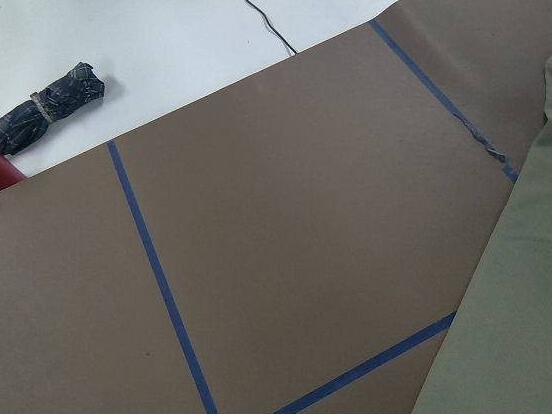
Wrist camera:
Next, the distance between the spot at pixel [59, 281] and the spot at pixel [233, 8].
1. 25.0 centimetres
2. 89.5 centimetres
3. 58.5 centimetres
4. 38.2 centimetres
3
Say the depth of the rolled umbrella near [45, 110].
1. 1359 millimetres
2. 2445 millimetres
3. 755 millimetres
3
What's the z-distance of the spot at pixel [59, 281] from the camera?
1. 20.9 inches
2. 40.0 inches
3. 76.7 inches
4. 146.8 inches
1
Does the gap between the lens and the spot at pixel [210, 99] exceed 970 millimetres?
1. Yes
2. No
2
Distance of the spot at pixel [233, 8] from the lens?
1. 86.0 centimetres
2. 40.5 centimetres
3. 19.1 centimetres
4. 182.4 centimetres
1
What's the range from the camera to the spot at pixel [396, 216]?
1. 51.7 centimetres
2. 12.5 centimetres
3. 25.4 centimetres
1
